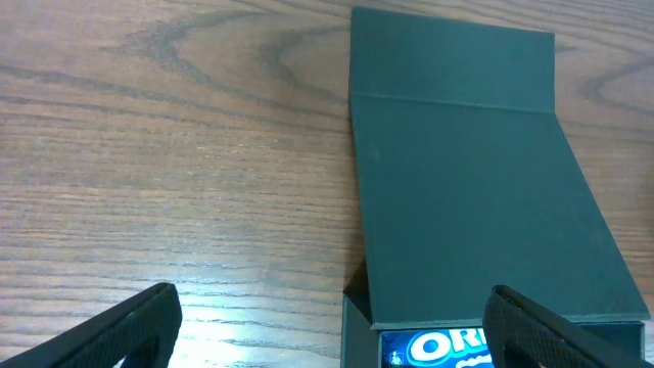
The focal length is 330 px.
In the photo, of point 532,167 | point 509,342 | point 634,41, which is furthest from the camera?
point 634,41

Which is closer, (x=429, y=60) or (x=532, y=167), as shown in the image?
(x=532, y=167)

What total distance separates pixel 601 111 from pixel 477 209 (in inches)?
7.95

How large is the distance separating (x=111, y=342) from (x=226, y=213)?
0.643ft

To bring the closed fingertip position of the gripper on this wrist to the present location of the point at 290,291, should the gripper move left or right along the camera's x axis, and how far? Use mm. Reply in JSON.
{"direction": "left", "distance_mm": 30}

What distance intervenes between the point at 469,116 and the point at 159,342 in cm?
28.4

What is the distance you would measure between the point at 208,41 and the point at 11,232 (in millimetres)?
199

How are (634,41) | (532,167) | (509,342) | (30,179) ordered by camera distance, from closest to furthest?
(509,342) → (30,179) → (532,167) → (634,41)

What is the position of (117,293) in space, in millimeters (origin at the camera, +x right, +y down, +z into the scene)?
(-158, 81, 244)

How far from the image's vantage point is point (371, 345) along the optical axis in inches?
8.11

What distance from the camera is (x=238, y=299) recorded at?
0.259m

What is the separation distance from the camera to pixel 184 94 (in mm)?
258

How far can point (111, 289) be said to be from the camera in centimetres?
24.4

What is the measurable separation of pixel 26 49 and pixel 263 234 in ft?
0.719

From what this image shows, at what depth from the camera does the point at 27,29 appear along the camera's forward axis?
0.788 feet

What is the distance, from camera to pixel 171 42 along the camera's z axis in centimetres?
25.8

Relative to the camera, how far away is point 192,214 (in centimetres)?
25.6

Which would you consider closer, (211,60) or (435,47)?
(211,60)

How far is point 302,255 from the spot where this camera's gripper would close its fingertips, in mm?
177

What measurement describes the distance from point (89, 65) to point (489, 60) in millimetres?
335

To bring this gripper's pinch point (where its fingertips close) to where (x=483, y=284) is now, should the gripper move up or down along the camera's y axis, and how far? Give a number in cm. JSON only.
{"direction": "down", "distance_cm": 3.1}

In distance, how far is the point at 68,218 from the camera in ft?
0.788

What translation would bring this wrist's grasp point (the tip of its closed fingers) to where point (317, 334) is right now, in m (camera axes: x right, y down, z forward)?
(-0.009, 0.088, 0.174)

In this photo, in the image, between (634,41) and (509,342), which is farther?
(634,41)

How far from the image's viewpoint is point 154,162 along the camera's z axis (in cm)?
25.2

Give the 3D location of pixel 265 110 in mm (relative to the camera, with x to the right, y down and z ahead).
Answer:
(-52, -60, 269)

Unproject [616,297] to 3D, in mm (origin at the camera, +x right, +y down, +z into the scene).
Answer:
(199, 79, 228)
